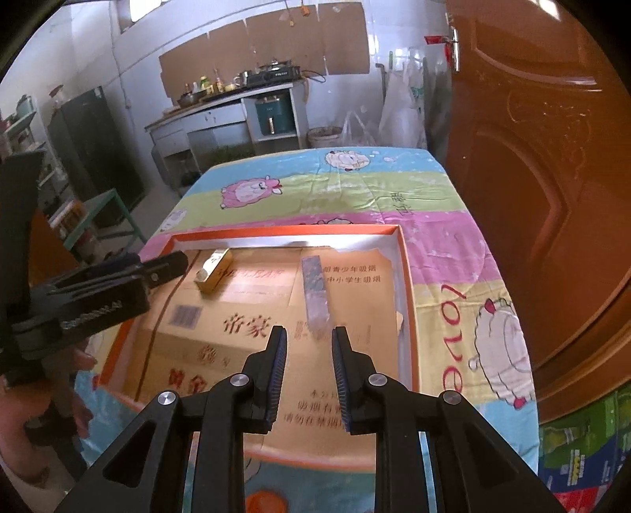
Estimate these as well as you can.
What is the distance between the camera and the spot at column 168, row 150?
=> 152.7 cm
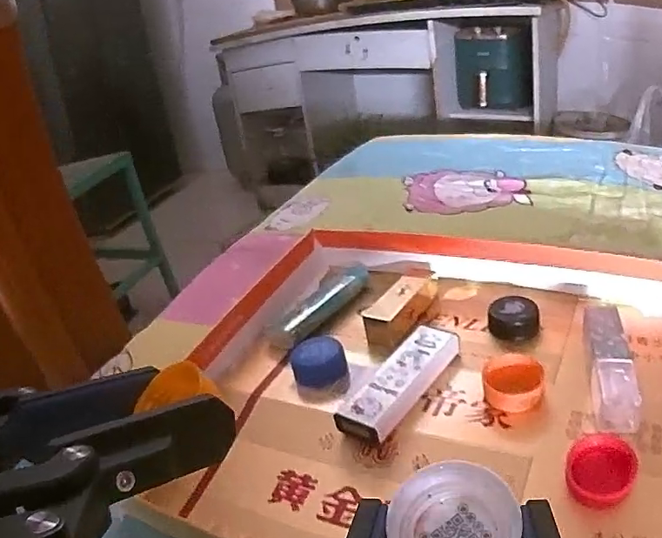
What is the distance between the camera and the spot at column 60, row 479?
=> 9.2 cm
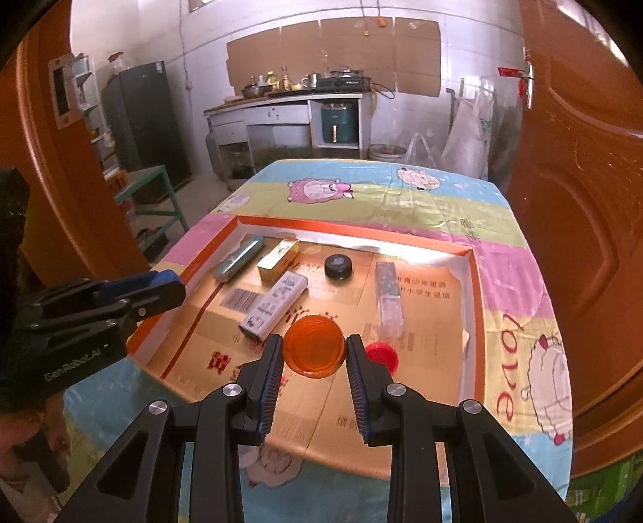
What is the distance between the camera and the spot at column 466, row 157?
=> 108.0 cm
